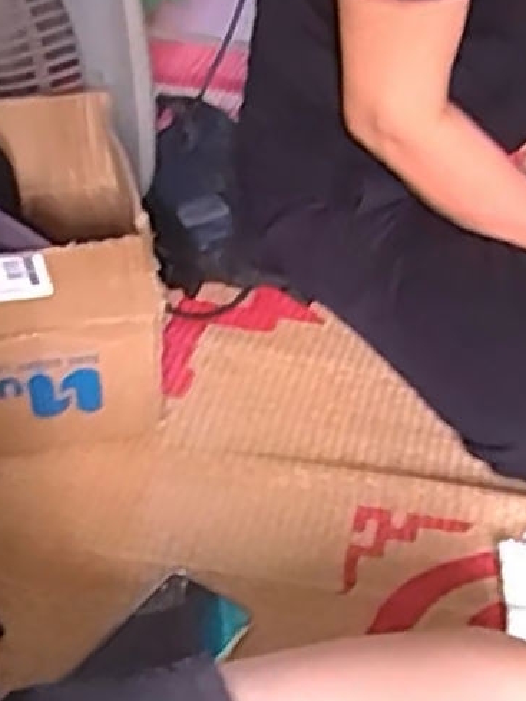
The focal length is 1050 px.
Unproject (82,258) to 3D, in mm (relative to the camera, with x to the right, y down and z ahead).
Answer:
(-125, -63, 735)

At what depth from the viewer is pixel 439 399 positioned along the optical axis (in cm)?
88.2

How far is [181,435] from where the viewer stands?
2.949ft

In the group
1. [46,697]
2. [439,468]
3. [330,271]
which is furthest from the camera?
[330,271]

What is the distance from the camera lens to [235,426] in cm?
91.0

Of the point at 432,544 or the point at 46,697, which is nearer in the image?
the point at 46,697

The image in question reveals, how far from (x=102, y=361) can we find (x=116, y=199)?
15.4 cm

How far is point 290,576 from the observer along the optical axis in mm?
794

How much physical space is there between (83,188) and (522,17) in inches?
15.92

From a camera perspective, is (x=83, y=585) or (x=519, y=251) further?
(x=519, y=251)

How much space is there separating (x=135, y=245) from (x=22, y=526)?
0.809ft

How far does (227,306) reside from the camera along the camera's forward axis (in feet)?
3.364

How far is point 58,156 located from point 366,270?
0.276 metres

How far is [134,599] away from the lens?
78.2 centimetres

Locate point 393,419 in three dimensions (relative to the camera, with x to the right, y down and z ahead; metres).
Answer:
(0.115, 0.061, 0.921)

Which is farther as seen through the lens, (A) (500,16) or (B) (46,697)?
(A) (500,16)

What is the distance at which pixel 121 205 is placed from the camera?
897 millimetres

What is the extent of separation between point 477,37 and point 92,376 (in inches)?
16.97

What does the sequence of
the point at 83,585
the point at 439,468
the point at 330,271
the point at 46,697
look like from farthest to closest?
the point at 330,271, the point at 439,468, the point at 83,585, the point at 46,697

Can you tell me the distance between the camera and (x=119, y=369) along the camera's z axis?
83.6 cm

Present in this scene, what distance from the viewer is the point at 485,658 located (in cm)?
54.4

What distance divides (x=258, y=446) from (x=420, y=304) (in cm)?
18.2

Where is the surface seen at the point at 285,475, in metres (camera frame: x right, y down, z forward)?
(0.019, 0.103, 0.856)
